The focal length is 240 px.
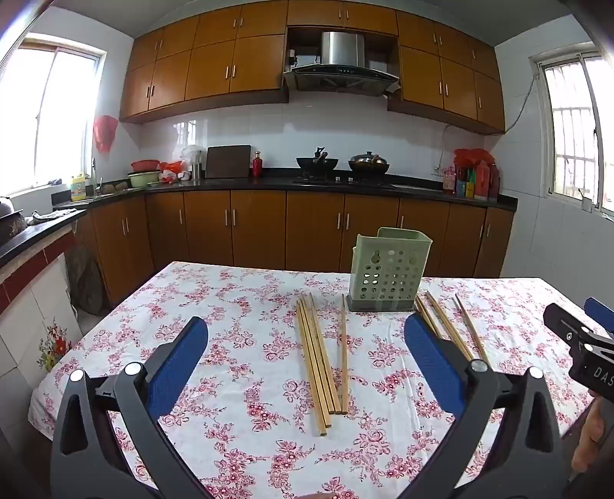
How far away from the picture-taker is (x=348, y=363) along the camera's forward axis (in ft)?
0.944

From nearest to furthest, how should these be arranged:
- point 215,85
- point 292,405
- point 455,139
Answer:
point 292,405 → point 215,85 → point 455,139

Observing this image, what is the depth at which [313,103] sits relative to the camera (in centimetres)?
176.9

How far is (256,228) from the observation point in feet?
5.120

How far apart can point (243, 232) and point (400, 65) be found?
5.766 feet

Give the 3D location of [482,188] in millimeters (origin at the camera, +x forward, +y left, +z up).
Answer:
(1561, -1508, 522)

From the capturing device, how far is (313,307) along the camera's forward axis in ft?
1.352

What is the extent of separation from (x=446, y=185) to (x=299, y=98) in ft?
5.065

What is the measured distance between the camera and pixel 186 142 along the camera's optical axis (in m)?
1.898

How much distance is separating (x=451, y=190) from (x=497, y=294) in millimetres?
1751

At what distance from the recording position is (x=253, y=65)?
134.4 centimetres

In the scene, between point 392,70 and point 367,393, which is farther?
point 392,70

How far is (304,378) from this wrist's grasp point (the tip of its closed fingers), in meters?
0.180

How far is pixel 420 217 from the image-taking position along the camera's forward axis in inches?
58.83

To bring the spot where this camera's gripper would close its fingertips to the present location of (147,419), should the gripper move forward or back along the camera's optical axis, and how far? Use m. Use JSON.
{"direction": "back", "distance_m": 0.089}

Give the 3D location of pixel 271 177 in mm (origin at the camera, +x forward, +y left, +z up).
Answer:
(1889, 292, 595)

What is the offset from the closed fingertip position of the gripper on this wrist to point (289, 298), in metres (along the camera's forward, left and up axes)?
(0.312, 0.031, -0.057)

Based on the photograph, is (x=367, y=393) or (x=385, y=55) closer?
(x=367, y=393)

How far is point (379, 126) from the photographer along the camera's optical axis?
180.9cm

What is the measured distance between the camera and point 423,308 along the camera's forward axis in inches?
16.04

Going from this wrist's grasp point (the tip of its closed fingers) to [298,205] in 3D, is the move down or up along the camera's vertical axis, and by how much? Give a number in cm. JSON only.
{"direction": "up", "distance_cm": 31.6}

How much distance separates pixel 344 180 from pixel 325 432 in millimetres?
1639

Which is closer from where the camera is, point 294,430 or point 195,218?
point 294,430

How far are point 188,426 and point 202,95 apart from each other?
6.533ft

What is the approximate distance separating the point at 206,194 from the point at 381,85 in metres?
1.543

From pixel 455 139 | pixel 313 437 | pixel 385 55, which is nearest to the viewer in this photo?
pixel 313 437

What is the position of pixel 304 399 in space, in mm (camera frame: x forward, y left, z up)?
(231, 2, -170)
